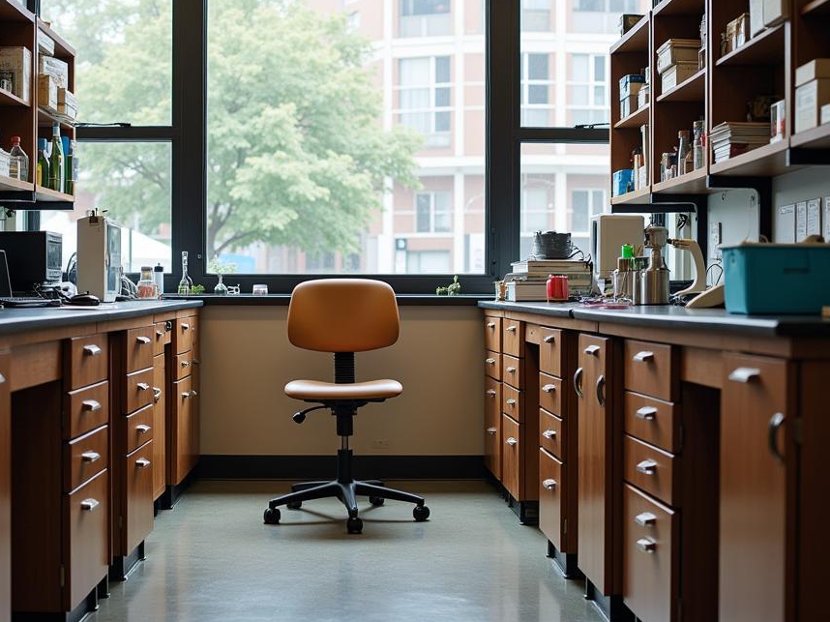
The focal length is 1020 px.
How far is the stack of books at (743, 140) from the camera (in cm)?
349.2
